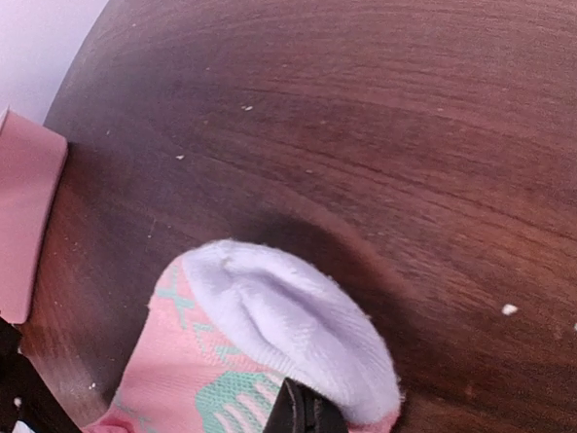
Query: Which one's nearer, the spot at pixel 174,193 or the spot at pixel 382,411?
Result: The spot at pixel 382,411
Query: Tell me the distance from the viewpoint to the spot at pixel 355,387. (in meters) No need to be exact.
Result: Approximately 0.08 metres
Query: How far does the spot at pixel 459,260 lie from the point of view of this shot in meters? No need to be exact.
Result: Approximately 0.08 metres
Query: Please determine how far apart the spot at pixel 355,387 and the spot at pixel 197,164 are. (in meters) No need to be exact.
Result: Approximately 0.12 metres
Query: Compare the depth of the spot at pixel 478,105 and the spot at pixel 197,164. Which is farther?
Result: The spot at pixel 197,164
